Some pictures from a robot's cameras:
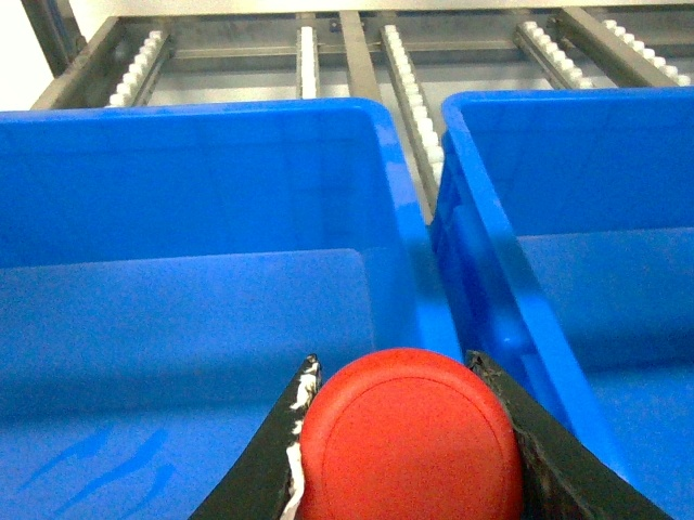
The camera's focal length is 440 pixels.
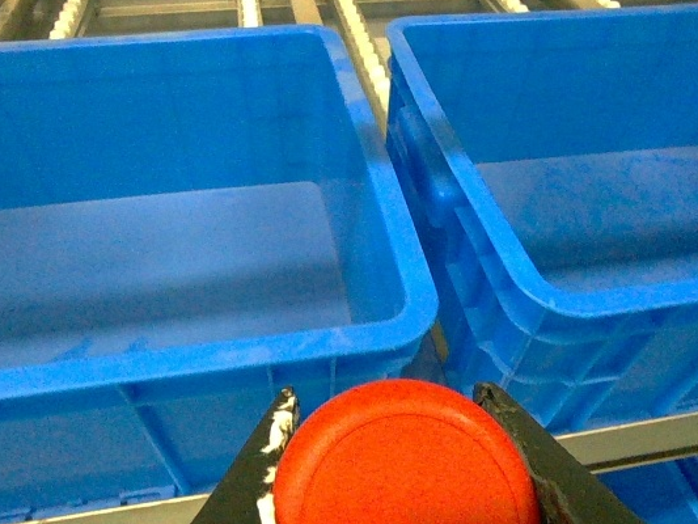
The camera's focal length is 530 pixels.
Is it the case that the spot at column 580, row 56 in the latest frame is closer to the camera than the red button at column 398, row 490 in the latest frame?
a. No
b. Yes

a.

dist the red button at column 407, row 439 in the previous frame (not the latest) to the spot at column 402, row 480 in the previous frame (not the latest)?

6 millimetres

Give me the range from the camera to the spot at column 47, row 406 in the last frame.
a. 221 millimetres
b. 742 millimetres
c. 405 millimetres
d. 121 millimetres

a.

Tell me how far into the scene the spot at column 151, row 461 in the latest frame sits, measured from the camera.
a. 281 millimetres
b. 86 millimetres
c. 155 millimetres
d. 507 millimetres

a.

